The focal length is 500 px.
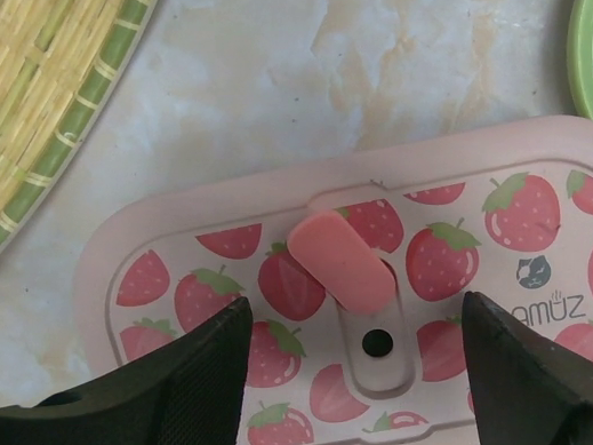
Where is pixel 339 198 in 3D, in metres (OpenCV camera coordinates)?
(0.013, -0.007, 0.144)

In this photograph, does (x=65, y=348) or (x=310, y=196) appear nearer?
(x=310, y=196)

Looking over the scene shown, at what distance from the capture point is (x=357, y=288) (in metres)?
0.146

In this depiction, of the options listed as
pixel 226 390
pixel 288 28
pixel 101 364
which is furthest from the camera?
pixel 288 28

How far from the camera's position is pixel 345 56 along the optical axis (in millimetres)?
190

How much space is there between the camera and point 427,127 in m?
0.188

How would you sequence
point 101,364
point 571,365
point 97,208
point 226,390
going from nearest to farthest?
point 571,365 < point 226,390 < point 101,364 < point 97,208

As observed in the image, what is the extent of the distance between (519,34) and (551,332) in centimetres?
11.0

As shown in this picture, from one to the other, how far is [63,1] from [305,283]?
5.54 inches

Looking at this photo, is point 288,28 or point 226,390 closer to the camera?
point 226,390

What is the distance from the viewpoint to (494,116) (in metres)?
0.183

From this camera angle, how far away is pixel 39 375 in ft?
0.764

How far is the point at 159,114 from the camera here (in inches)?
8.08

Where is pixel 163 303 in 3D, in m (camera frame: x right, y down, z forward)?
(-0.041, 0.025, 0.159)

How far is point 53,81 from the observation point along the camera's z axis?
0.661 ft

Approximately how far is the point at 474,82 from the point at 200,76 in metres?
0.106

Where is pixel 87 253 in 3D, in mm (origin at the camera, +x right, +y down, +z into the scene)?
(-63, 10, 160)

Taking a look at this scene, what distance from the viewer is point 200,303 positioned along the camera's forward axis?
0.516 ft

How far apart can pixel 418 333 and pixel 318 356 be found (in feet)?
0.107

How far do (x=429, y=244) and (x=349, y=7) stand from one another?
99 millimetres

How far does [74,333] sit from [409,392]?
0.496 ft

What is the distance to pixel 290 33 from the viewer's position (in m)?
0.192
